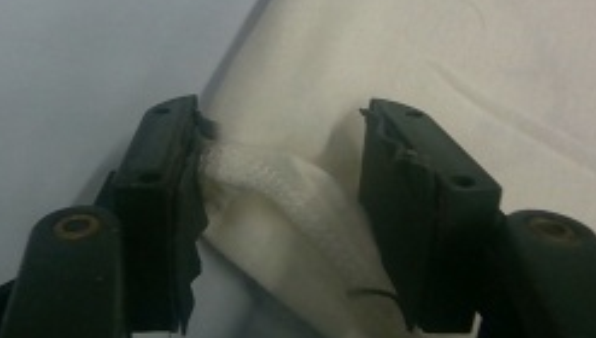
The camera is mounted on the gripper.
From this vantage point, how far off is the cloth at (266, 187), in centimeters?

9.1 cm

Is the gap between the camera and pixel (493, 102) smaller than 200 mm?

yes

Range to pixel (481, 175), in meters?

0.075 m

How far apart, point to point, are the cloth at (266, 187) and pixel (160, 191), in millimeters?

26 mm

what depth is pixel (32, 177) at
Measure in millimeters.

101 mm

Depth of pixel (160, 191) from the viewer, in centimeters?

6.8 cm

